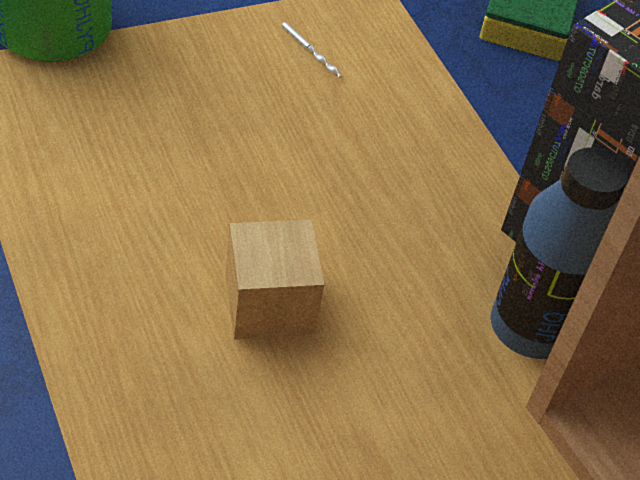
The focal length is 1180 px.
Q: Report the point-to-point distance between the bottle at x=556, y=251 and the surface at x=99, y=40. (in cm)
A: Close to 34.7 cm.
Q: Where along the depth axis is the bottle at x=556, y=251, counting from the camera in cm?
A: 59.5 cm or so.
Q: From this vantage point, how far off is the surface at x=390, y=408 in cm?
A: Approximately 63.0 cm.
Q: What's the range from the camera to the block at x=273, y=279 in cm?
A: Looks like 61.9 cm.
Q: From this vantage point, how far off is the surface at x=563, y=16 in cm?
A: Approximately 82.0 cm.
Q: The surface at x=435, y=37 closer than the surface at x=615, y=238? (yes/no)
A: no
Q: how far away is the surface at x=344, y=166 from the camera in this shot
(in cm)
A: The surface at x=344, y=166 sits about 74.1 cm away.
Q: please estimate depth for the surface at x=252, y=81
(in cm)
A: Looks like 78.1 cm.
